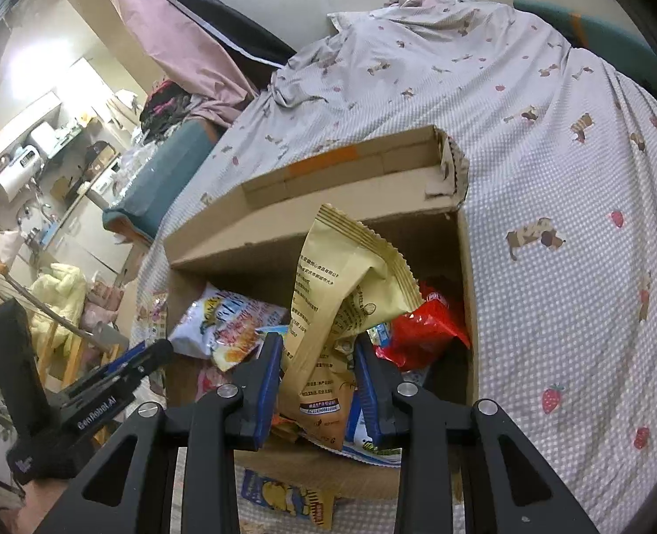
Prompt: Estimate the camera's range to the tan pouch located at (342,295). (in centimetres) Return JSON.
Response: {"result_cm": 9.6}

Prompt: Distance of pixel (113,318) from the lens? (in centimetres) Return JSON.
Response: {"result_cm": 165.4}

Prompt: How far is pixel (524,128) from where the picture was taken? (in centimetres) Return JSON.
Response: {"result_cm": 29.7}

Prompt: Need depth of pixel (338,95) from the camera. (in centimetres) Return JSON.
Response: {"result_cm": 69.8}

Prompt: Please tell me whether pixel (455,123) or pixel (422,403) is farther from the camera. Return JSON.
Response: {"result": "pixel (455,123)"}

